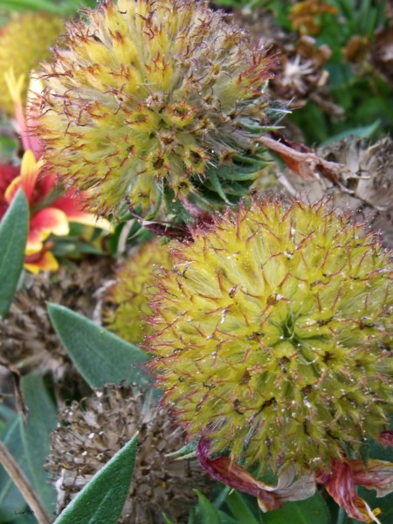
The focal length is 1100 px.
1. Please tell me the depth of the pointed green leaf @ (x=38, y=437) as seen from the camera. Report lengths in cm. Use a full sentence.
The distance between the lens and the pointed green leaf @ (x=38, y=437) is 19.3 cm.
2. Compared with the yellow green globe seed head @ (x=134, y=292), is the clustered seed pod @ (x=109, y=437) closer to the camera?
yes
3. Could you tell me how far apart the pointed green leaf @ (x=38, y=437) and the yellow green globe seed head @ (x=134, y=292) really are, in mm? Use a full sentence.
The straight-line distance between the pointed green leaf @ (x=38, y=437) and the yellow green globe seed head @ (x=134, y=292) is 31 mm.
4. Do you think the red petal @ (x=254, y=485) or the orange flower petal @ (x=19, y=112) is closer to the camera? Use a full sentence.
Out of the red petal @ (x=254, y=485) and the orange flower petal @ (x=19, y=112), closest to the camera is the red petal.
